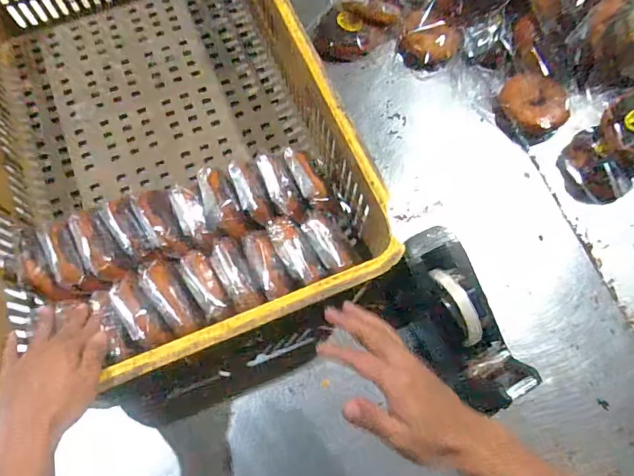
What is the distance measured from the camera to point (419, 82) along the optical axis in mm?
679

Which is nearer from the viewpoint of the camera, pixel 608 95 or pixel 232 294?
pixel 232 294

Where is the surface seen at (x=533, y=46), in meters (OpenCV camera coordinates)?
(0.313, -0.276, 0.650)

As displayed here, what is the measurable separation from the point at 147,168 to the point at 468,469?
0.537 m

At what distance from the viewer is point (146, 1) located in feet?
2.383

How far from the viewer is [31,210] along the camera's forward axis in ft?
1.960

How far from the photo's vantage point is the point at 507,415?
20.99 inches

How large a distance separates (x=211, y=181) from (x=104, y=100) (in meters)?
0.284

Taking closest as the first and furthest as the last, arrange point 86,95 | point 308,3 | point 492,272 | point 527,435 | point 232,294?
point 232,294, point 527,435, point 492,272, point 86,95, point 308,3

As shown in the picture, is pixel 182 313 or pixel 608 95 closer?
pixel 182 313

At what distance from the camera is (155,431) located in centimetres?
52.0

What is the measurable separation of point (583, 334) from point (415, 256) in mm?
255

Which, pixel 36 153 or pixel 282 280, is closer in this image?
pixel 282 280

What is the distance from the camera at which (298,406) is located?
1.749 feet

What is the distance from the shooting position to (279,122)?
654 millimetres

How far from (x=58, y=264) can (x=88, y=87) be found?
31.7cm

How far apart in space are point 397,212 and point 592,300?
0.272 metres

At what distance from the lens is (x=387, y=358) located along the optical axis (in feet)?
1.158

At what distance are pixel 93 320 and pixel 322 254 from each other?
24.5cm

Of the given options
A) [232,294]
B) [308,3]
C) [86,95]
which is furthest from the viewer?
[308,3]

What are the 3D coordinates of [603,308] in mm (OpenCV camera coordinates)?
(365, 90, 573)

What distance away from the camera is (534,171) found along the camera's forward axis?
25.57 inches

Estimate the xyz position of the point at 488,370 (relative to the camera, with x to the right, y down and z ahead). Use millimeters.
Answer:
(181, 140, 474)
